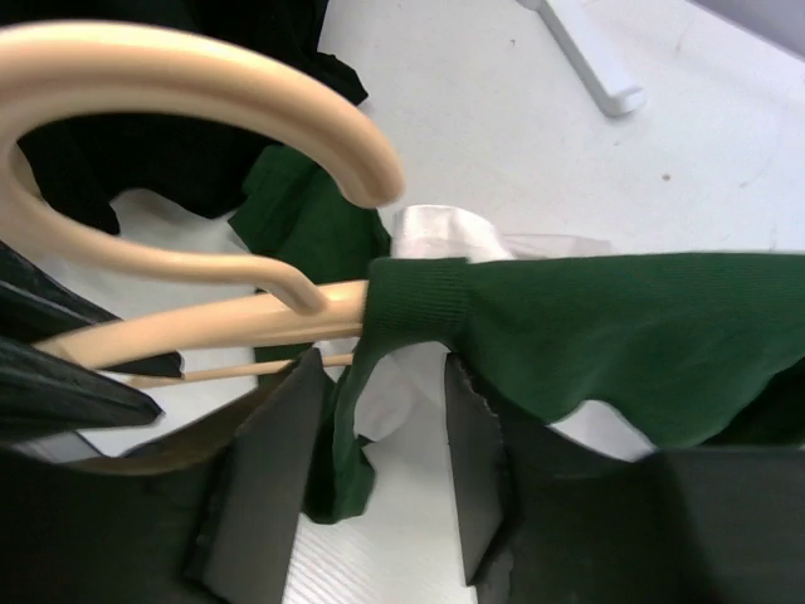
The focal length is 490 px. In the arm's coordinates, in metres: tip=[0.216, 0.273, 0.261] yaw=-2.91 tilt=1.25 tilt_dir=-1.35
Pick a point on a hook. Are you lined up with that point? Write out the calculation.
Hook: at (189, 76)
Spot straight below the gripper: (382, 364)
Offset right in the image ≈ -0.021 m
Offset up in the image ≈ 0.010 m
Image right, in the arm's axes = (cos(yaw), sin(yaw)) = (cos(-2.91), sin(-2.91)) = (-0.973, -0.230)
Image up, in the arm's axes = (-sin(yaw), cos(yaw)) = (0.230, -0.973)
Move = offset right × image right + offset up × image up = -0.021 × (-0.973, -0.230) + 0.010 × (0.230, -0.973) = (0.023, -0.005) m
New position = tip + move = (0.216, 0.273) + (0.023, -0.005) = (0.239, 0.268) m
Distance to move = √(0.023² + (-0.005)²) = 0.024 m
Lined up (within 0.02 m)? 0.024 ≥ 0.02, so no
